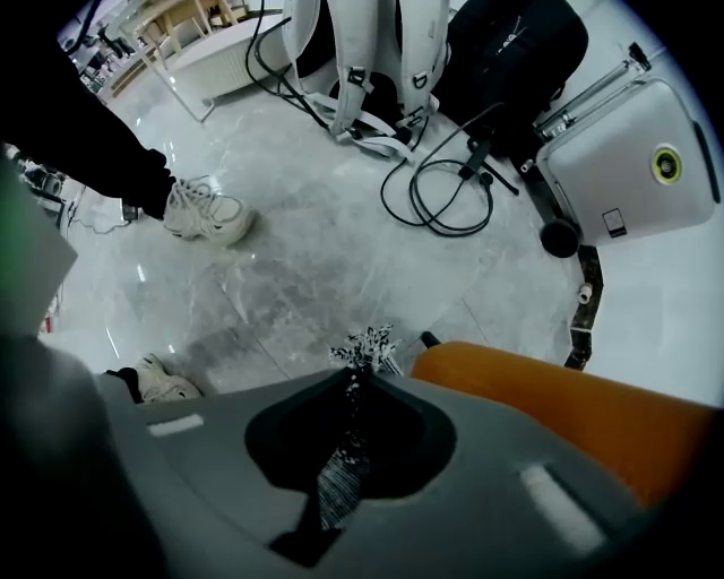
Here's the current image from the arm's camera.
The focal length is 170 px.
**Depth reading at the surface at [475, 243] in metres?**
0.365 meters

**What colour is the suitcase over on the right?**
The suitcase is silver-grey.

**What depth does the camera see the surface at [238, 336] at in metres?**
0.324 meters

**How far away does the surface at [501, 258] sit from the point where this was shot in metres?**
0.368 meters

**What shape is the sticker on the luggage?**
Round, like a circle.

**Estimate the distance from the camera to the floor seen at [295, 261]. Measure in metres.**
0.341 meters

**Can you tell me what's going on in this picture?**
A wide-angle view looks down past a grey device onto a shiny floor, where someone in dark trousers stands near bags, a suitcase and some loose cables.

